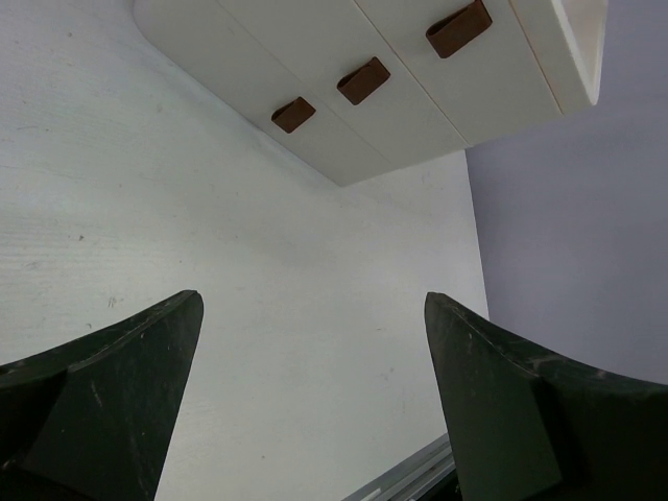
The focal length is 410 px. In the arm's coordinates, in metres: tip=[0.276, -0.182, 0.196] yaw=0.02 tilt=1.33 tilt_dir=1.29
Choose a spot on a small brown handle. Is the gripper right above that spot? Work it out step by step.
Small brown handle: at (356, 86)
Where the gripper would land: (105, 334)
Error right in the picture ≈ 0.101 m
Error up in the picture ≈ 0.186 m
Picture right, in the arm's axes = (cos(yaw), sin(yaw)) = (cos(0.02), sin(0.02)) = (1.000, 0.020)
Picture up, in the arm's axes = (-sin(yaw), cos(yaw)) = (-0.020, 1.000)
Move = error right × picture right + error up × picture up = 0.101 × (1.000, 0.020) + 0.186 × (-0.020, 1.000) = (0.097, 0.188) m
Goal = tip + move = (0.276, -0.182) + (0.097, 0.188) = (0.373, 0.006) m
Distance to move = √(0.097² + 0.188²) = 0.212 m
Lined up (within 0.02 m)? 0.212 ≥ 0.02, so no
